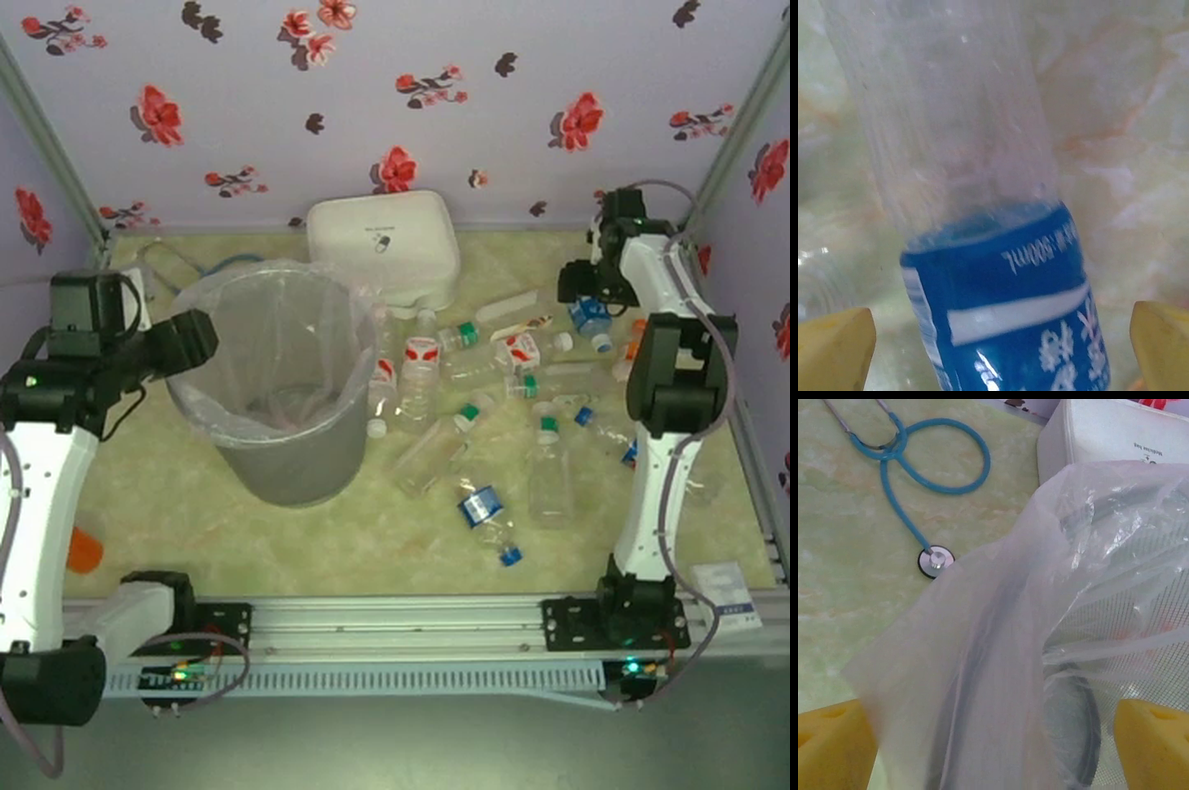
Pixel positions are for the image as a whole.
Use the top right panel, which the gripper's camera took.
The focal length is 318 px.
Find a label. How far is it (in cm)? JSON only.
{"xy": [1002, 284], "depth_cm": 8.8}
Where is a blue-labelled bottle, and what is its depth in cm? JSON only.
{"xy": [966, 156], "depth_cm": 14.7}
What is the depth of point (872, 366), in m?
0.156
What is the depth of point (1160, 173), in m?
0.149
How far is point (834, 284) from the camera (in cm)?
15.3
